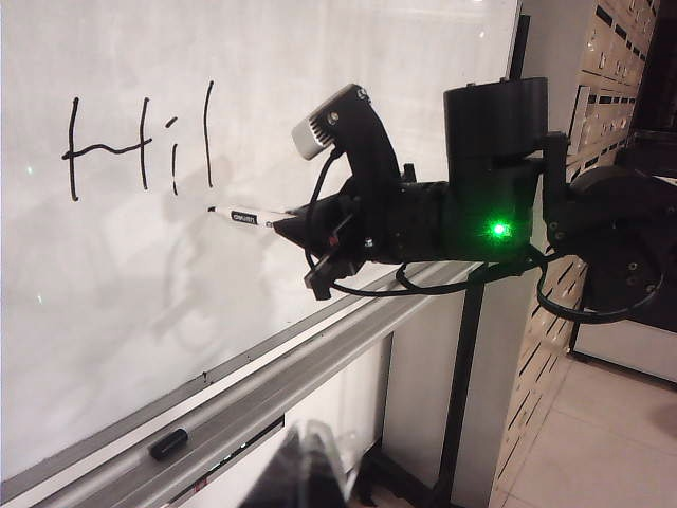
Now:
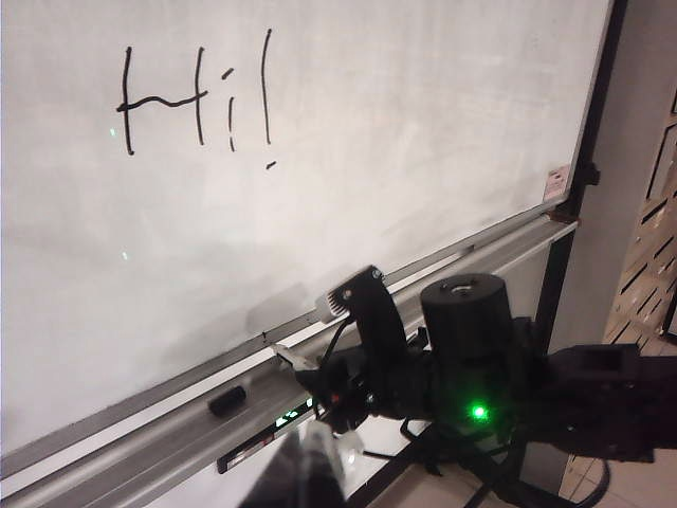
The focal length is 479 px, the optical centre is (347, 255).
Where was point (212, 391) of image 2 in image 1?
[150, 437]
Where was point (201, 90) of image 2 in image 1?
[145, 138]
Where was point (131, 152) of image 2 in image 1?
[75, 198]
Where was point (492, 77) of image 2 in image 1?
[412, 124]
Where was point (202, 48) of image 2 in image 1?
[147, 98]
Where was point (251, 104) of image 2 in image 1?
[193, 150]
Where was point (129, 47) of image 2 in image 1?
[76, 98]
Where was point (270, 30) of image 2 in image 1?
[212, 82]
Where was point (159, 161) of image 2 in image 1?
[102, 206]
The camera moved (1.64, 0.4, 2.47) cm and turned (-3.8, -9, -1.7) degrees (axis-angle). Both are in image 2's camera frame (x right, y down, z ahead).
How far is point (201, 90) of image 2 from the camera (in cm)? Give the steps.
Same point in image 1: (145, 138)
Lens distortion: small
Without the rotation = (145, 138) rotated by (3.8, 9, 1.7) degrees = (230, 106)
Disparity in x = 230 - 201 = 29 px
Pixels from centre = 230 - 347 = -117 px
Depth = (focal length * move right - pixels from centre * move ahead) / disparity = (479 * 1.64 - (-117) * 2.47) / 29 = (785.56 - (-288.99)) / 29 = 1074.55 / 29 = 37.1 cm
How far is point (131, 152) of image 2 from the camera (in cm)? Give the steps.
Same point in image 1: (75, 198)
Lens distortion: small
Without the rotation = (75, 198) rotated by (3.8, 9, 1.7) degrees = (167, 164)
Disparity in x = 167 - 131 = 36 px
Pixels from centre = 167 - 347 = -180 px
Depth = (focal length * move right - pixels from centre * move ahead) / disparity = (479 * 1.64 - (-180) * 2.47) / 36 = (785.56 - (-444.6)) / 36 = 1230.16 / 36 = 34.2 cm
